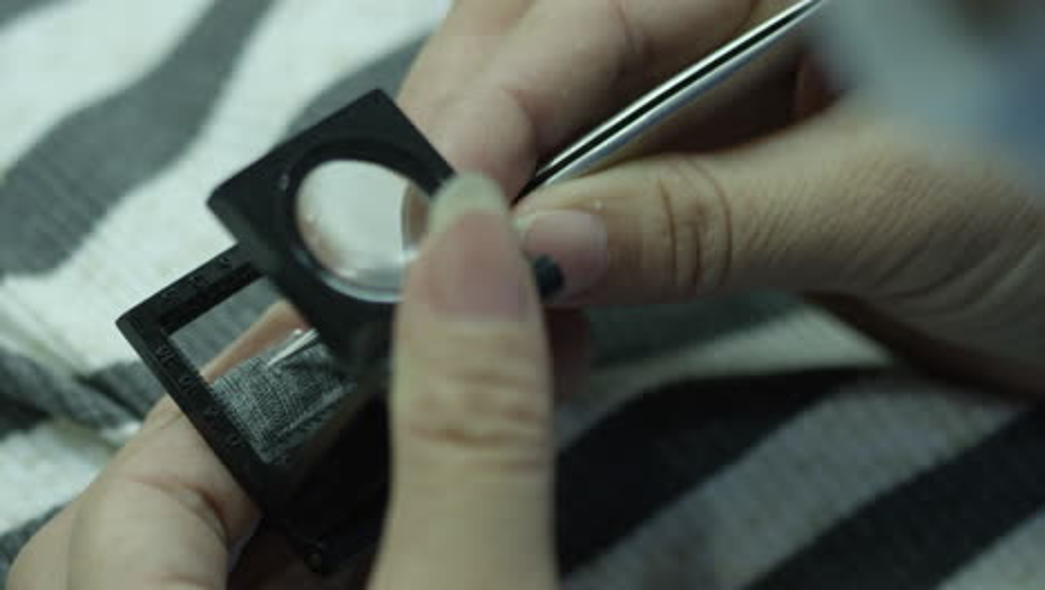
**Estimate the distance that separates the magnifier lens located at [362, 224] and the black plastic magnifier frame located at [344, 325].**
I get 28 millimeters.

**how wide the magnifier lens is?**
I'd say 19 millimeters.

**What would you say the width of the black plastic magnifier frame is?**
I'd estimate 32 millimeters.

